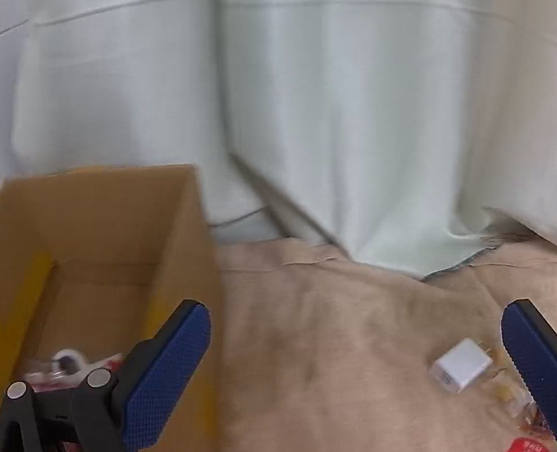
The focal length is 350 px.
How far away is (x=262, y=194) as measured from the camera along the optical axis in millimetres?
385

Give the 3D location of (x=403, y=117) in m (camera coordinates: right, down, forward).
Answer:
(0.120, -0.107, 0.316)

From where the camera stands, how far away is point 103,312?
37.5 centimetres

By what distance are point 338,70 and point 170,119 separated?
0.510 feet

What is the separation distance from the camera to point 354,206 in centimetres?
37.4

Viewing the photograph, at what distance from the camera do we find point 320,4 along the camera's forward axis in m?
0.230

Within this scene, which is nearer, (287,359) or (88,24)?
(88,24)

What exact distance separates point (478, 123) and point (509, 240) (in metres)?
0.184

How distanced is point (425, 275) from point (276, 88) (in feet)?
0.877

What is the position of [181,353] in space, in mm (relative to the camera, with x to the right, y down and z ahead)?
(-29, 36, 95)

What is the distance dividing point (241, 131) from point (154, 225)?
12.9 cm

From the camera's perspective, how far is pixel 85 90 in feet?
0.825

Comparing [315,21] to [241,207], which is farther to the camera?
[241,207]

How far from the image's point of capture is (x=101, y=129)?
28.4 cm

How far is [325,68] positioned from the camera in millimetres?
270

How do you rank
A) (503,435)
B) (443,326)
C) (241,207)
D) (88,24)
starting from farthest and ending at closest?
(241,207), (443,326), (503,435), (88,24)

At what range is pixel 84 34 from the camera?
211 millimetres

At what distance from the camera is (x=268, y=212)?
0.429 metres

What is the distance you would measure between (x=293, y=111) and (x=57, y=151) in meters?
0.240

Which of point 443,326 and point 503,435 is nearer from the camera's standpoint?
point 503,435

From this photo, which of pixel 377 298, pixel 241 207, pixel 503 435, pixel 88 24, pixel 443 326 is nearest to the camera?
pixel 88 24

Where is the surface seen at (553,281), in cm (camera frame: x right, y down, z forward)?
(34.4, 8.1, 34.3)

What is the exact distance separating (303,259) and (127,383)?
335 mm
